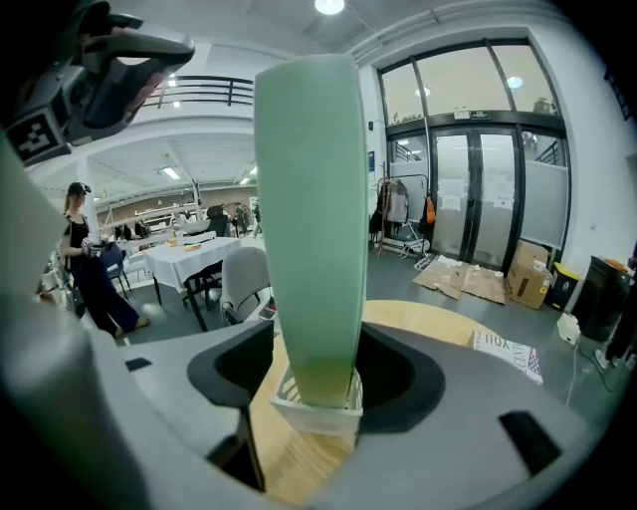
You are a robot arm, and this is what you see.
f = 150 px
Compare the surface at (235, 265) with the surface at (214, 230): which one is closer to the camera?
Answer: surface at (235, 265)
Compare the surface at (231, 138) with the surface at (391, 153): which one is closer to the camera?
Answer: surface at (231, 138)
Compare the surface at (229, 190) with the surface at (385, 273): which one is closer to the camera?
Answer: surface at (385, 273)
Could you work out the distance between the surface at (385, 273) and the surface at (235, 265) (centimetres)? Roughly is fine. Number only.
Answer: 191
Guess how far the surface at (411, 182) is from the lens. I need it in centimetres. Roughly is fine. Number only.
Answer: 241
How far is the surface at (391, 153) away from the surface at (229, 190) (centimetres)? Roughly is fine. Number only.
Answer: 613
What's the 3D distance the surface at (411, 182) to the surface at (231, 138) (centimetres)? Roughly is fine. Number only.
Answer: 340
